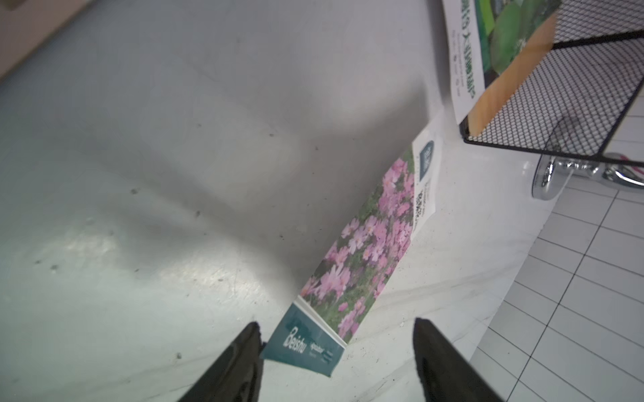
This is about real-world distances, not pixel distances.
[request] Distance between point [455, 280] and point [496, 303] please
Roughly is fine.
[reply] roughly 39 cm
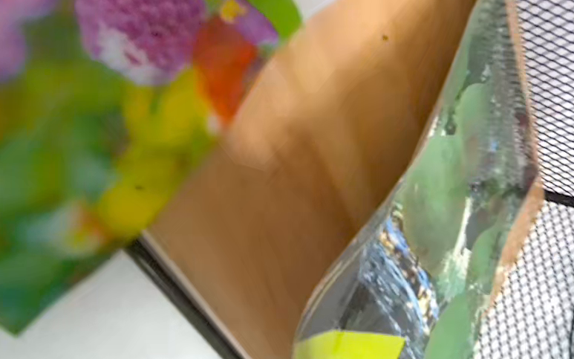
[request] Distance between point [158, 351] and point [361, 20] please
Roughly is fine.
[reply] roughly 9 cm
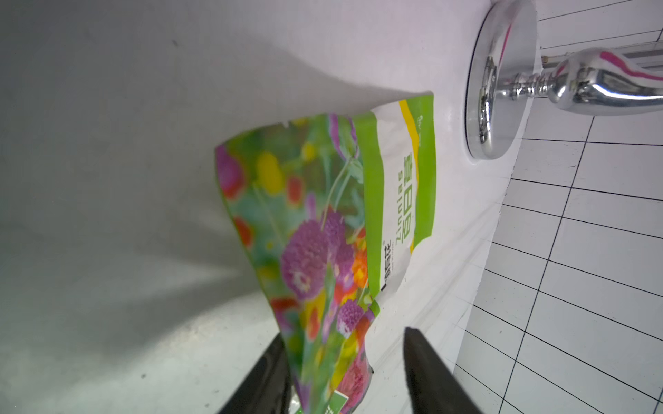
[request] Distance between point [258, 380] and point [541, 351] please
Roughly is fine.
[reply] roughly 64 cm
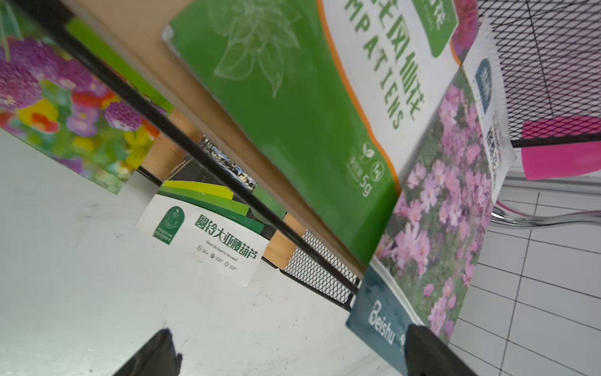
[request] Distance between point [275, 354] and point [58, 104] please
Roughly is fine.
[reply] roughly 30 cm
